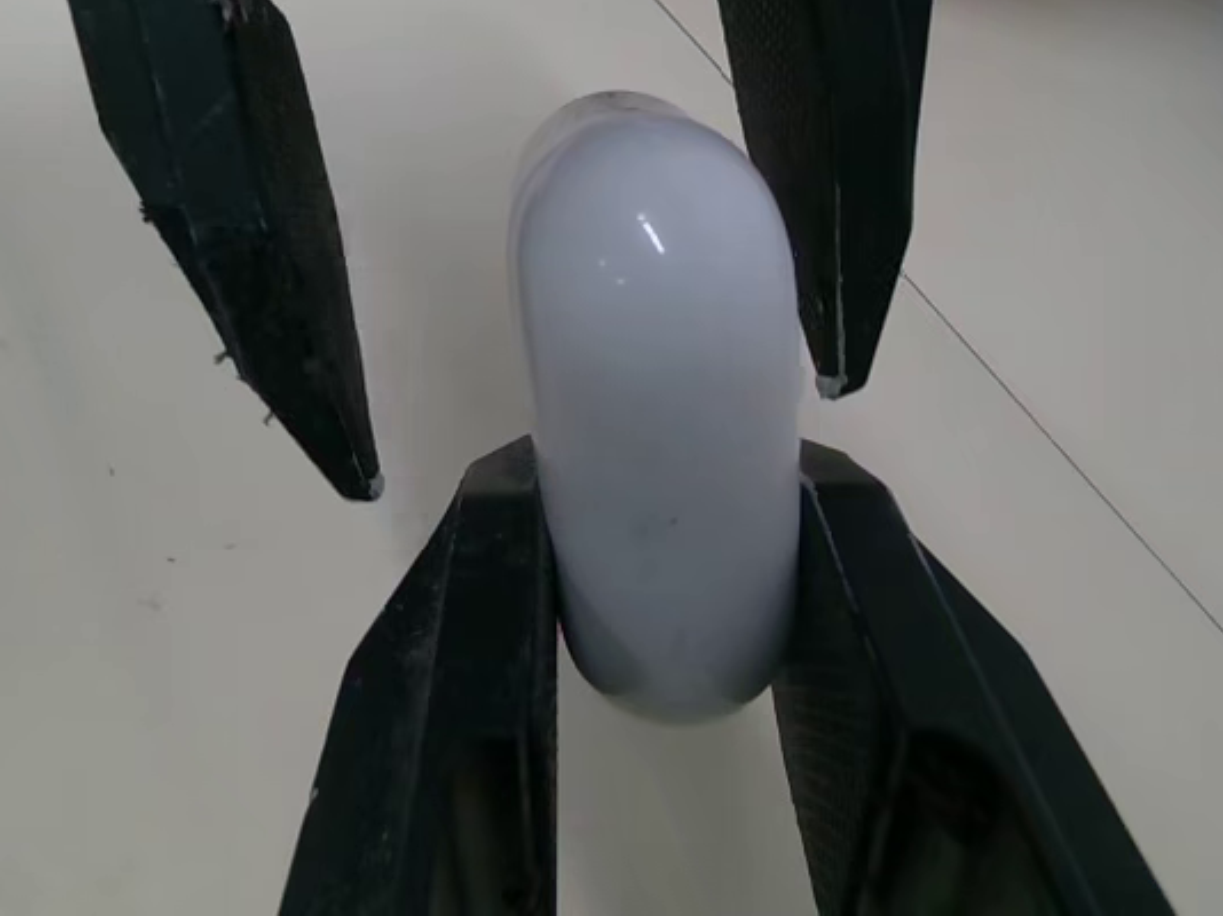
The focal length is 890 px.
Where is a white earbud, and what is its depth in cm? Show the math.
Pixel: (649, 246)
Endpoints: (536, 421), (799, 388)
Size in pixels = sqrt((799 - 536)^2 + (421 - 388)^2) = 265 px
Actual size ≈ 2.1 cm
Distance = focal length * actual size / size in pixels = 890 * 2.1 / 265 = 7.1 cm
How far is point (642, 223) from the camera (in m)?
0.065
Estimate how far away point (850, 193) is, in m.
0.089
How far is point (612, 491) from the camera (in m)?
0.068
